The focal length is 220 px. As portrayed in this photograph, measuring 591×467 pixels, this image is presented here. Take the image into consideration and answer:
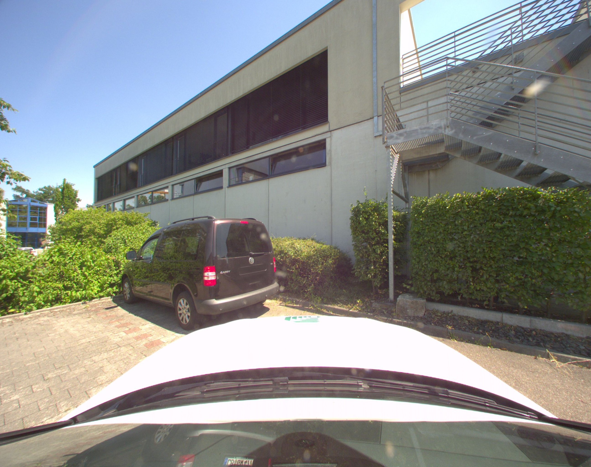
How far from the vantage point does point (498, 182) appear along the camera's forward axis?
16.6 ft

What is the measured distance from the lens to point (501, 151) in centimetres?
337

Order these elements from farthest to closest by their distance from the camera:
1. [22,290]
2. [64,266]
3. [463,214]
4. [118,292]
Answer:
[118,292] → [64,266] → [22,290] → [463,214]

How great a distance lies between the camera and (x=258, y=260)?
4.00 m

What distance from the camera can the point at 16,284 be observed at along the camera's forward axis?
14.6 ft

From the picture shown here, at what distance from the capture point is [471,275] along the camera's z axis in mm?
3621

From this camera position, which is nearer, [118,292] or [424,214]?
[424,214]

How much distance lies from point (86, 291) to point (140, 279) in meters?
1.87

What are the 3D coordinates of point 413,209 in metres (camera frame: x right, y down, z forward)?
(2.05, -0.40, 3.97)

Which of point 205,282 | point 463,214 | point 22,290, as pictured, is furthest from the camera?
point 22,290

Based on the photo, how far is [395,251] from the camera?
5.00 m

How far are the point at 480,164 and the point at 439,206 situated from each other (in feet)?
4.94

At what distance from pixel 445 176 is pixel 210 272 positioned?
595 centimetres

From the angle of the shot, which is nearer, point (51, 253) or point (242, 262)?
point (242, 262)

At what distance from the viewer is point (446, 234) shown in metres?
3.72

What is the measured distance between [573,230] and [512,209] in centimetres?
66

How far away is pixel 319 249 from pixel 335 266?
0.90m

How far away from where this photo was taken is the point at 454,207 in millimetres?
3644

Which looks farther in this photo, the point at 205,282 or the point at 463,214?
the point at 463,214

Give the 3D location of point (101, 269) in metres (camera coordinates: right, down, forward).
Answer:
(-5.13, 0.97, 5.73)

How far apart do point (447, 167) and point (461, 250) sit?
3020 mm

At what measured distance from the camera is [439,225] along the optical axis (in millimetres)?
3747

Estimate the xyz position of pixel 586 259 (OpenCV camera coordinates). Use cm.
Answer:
(377, 36, 290)
